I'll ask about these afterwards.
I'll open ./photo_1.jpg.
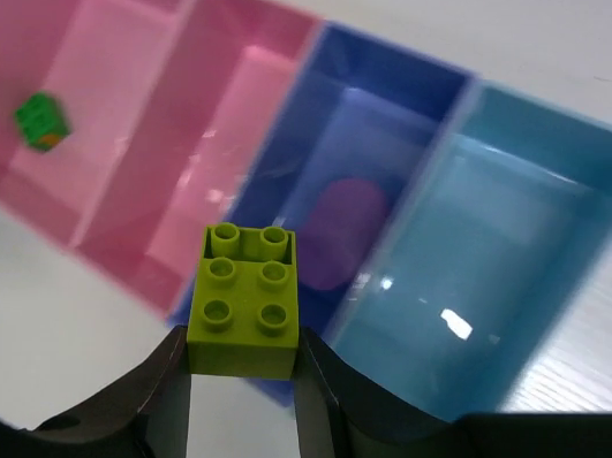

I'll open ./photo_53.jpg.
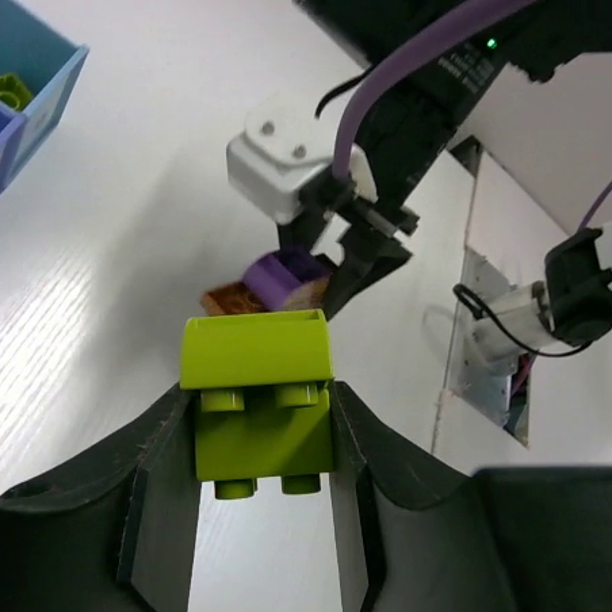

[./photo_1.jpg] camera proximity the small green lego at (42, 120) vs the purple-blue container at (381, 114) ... purple-blue container
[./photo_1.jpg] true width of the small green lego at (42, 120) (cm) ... 3.8
